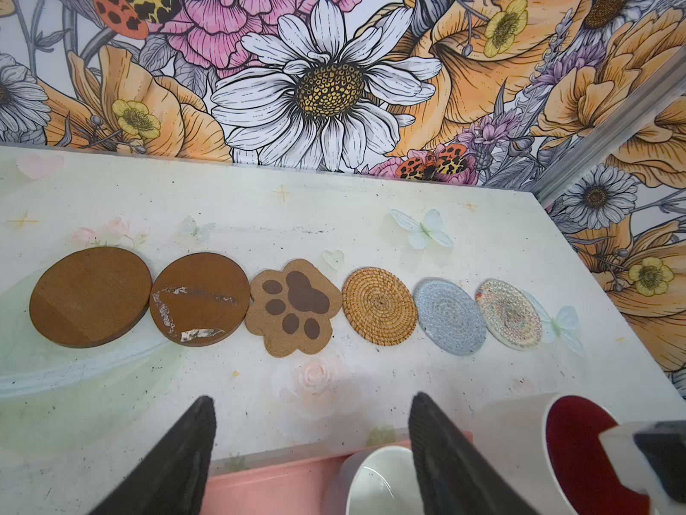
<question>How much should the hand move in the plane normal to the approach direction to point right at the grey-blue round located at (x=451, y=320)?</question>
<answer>Right by 19.7cm, down by 17.9cm.</answer>
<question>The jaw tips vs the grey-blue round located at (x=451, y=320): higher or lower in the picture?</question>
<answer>Lower.</answer>
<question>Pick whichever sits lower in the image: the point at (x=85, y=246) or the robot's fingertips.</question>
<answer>The robot's fingertips.</answer>
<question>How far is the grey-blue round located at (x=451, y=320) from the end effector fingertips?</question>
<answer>36.9cm.</answer>
